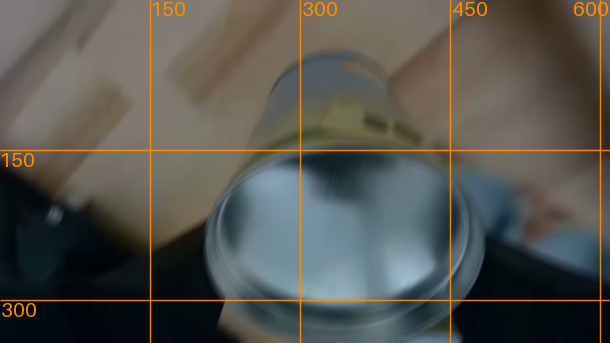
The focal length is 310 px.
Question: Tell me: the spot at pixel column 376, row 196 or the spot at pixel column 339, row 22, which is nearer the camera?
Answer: Pretty sure it's the spot at pixel column 376, row 196.

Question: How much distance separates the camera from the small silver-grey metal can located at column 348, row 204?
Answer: Around 7.2 cm.

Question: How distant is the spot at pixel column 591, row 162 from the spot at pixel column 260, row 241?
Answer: Best guess: 24.2 cm.

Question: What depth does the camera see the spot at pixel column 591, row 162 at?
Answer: I'd estimate 20.6 cm.

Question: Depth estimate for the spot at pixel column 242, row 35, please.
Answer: 17.9 cm or so.

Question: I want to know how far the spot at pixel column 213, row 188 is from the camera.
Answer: The depth is 21.4 cm.

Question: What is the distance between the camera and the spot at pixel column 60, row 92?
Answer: Maybe 19.0 cm.

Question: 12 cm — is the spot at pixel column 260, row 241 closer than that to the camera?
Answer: Yep.

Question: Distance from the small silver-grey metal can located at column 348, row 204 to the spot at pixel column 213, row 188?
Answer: I get 16.1 cm.

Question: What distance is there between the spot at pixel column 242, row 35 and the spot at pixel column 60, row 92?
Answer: Just about 12.1 cm.

